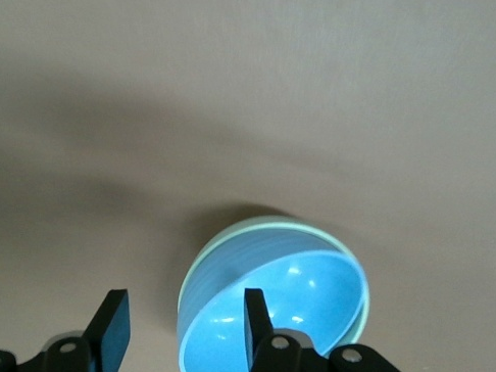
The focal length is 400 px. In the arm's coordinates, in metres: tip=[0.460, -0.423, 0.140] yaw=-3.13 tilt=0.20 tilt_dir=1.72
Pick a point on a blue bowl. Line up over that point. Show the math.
Blue bowl: pixel (311, 278)
Spot straight below the gripper: (192, 185)
Gap right in the image: about 0.086 m
Gap up in the image: about -0.061 m
Image right, in the arm's axes = (cos(yaw), sin(yaw)) = (cos(-3.13), sin(-3.13)) = (-1.000, -0.012)
Image up, in the arm's axes = (-sin(yaw), cos(yaw)) = (0.012, -1.000)
Move = gap right * image right + gap up * image up = 0.086 * (-1.000, -0.012) + (-0.061) * (0.012, -1.000) = (-0.087, 0.060) m
New position = tip + move = (0.460, -0.423) + (-0.087, 0.060) = (0.373, -0.363) m
Length of the move = sqrt((-0.087)^2 + 0.060^2) = 0.106 m
Lined up before the move (within 0.02 m)? 0.106 >= 0.02, so no
